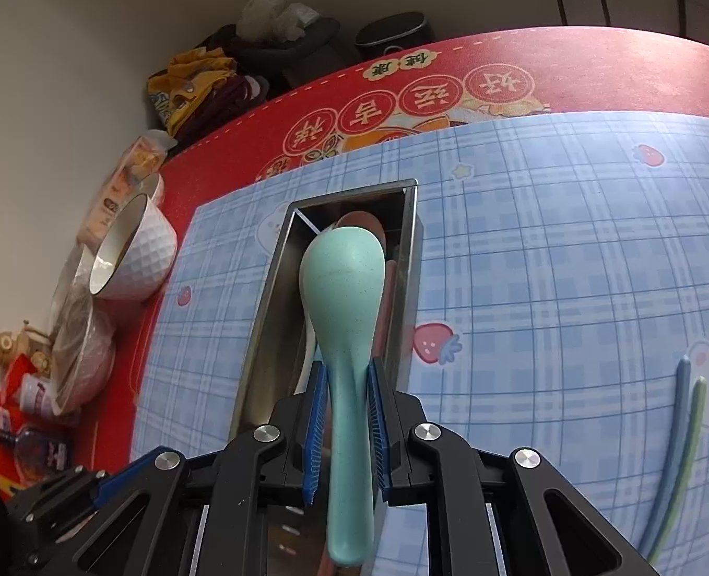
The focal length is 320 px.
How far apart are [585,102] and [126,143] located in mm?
935

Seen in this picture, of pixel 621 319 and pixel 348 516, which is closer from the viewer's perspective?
pixel 348 516

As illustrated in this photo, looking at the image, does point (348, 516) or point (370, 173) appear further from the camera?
point (370, 173)

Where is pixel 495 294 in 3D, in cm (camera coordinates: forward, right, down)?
(17.4, 8.1, 0.4)

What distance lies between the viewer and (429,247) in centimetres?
20.7

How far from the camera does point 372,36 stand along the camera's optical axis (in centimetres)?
73.3

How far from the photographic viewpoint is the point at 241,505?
5.2 centimetres

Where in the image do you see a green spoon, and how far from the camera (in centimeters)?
[343, 288], 12.6 centimeters

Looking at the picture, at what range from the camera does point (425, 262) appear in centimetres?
20.4

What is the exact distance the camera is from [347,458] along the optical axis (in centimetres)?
10.7

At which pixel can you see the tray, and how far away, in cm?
(268, 304), 19.4 cm

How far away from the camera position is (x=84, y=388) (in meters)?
0.280

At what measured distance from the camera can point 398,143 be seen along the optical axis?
26.4 cm

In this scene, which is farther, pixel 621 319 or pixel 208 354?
pixel 208 354

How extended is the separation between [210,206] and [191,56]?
64.2 centimetres

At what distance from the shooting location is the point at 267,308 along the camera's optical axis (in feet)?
0.634

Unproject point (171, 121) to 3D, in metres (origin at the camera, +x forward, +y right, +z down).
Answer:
(0.590, -0.422, -0.392)

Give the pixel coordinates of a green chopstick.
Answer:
(691, 449)

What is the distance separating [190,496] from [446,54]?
1.448 ft

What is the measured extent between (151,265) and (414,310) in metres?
0.308
